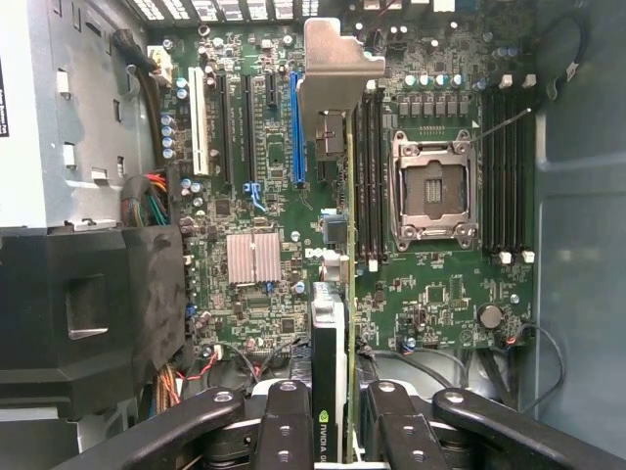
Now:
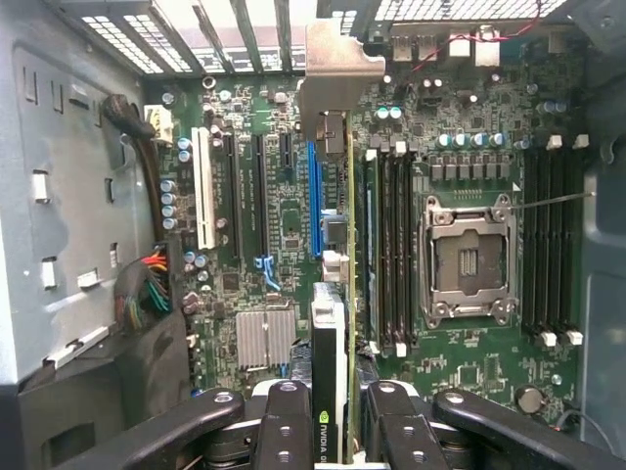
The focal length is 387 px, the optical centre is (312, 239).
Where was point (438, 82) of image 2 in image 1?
[404, 29]
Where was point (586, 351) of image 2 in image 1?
[539, 271]
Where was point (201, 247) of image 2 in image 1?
[196, 172]
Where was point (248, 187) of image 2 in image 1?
[238, 123]
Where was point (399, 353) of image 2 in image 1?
[371, 268]
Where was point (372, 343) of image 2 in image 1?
hidden
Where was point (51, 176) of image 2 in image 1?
[72, 78]
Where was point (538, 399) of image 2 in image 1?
[498, 316]
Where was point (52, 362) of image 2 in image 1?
[71, 225]
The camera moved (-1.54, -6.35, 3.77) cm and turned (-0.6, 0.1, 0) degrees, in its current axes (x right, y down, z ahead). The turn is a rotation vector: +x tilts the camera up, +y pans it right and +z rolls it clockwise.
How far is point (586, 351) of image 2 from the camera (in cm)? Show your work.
Match in image 1: (539, 271)
Lens distortion: small
Without the rotation = (539, 271) rotated by (0.6, -0.1, 0) degrees = (538, 267)
Parallax in y = 267 − 351 = -84 px
Pixels from centre = 267 − 239 = 28 px
Depth = (focal length × move down − pixels from centre × move ahead) / parallax = (387 × (-6.35) − 28 × 3.77) / (-84) = (-2457.45 − 105.56) / (-84) = -2563.01 / (-84) = 30.5 cm
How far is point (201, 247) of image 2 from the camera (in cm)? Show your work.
Match in image 1: (196, 172)
Lens distortion: small
Without the rotation = (196, 172) rotated by (0.6, -0.1, 0) degrees = (195, 168)
Parallax in y = 168 − 247 = -79 px
Pixels from centre = 168 − 239 = -71 px
Depth = (focal length × move down − pixels from centre × move ahead) / parallax = (387 × (-6.35) − (-71) × 3.77) / (-79) = (-2457.45 − (-267.67)) / (-79) = -2189.78 / (-79) = 27.7 cm
